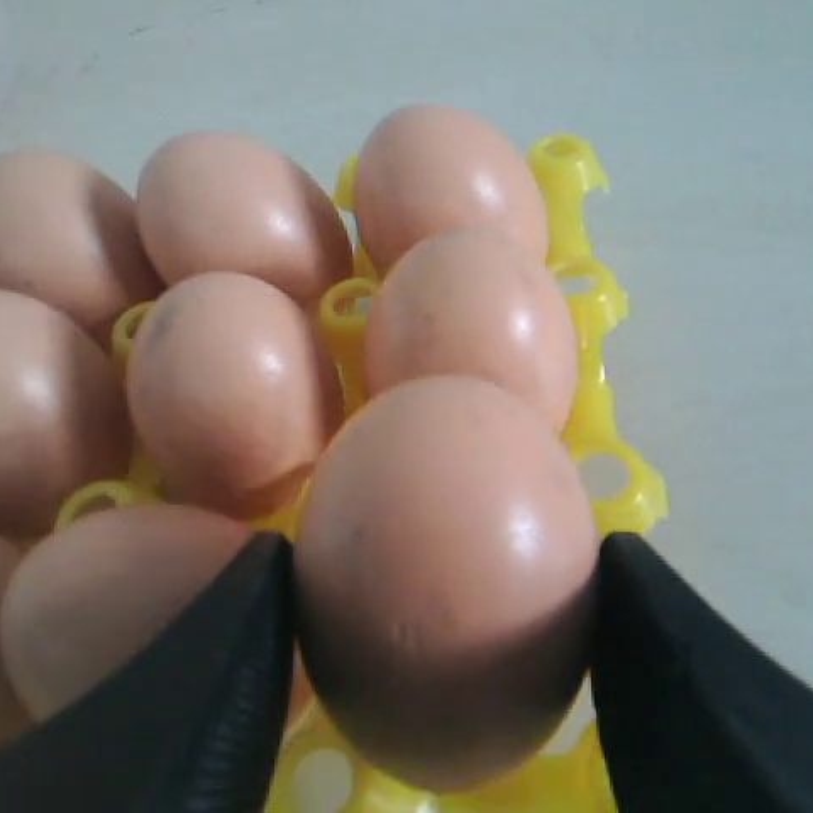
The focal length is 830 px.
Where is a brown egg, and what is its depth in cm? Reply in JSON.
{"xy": [446, 493], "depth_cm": 9.9}
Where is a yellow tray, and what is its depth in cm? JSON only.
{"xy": [593, 417], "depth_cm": 16.3}
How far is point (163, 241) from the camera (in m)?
0.174
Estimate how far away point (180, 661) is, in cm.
8.4
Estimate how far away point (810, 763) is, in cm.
6.6
